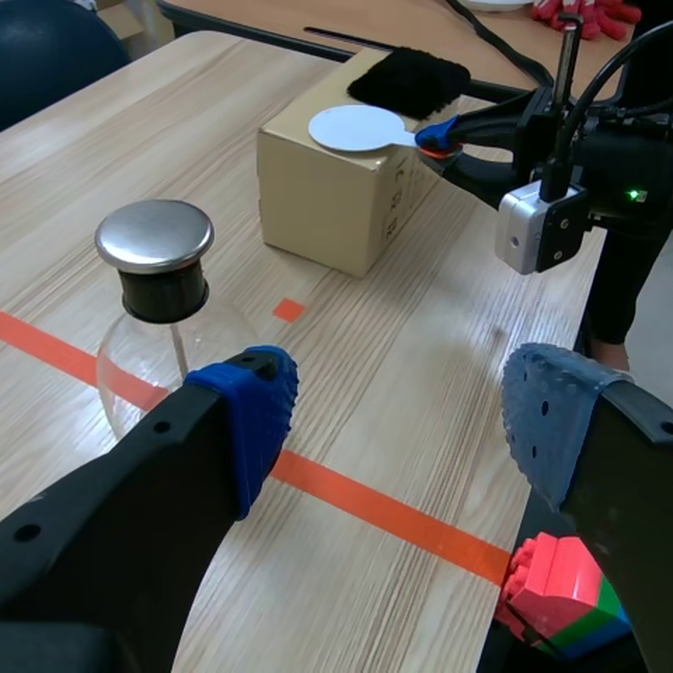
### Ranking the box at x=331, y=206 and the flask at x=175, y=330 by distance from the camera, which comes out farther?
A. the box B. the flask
A

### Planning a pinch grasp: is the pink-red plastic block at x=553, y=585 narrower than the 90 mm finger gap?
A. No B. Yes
B

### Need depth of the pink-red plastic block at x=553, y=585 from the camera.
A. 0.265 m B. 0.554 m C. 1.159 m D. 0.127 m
A

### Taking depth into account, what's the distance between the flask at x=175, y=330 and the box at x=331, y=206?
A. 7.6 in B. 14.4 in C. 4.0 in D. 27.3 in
A

